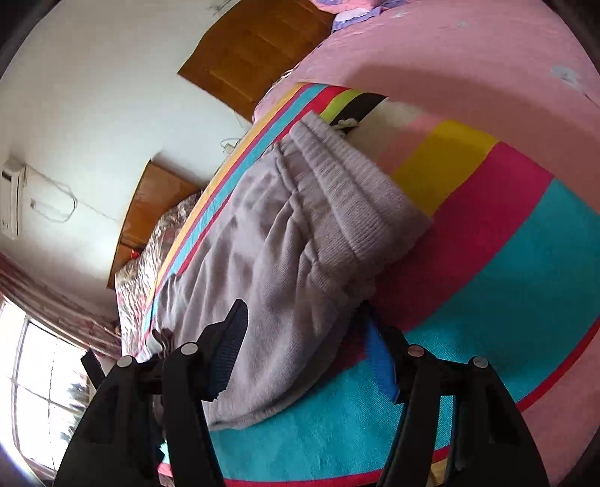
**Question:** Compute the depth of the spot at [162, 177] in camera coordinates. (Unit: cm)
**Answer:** That's 139.4cm.

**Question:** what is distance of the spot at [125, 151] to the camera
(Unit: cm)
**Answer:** 119.6cm or so.

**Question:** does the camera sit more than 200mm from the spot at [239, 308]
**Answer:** nope

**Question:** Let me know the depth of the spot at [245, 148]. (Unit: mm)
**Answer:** The spot at [245, 148] sits about 445mm away.

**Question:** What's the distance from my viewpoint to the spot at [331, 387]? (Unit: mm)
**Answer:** That's 135mm.

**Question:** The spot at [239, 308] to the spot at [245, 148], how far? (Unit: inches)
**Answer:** About 16.4in, straight-line.

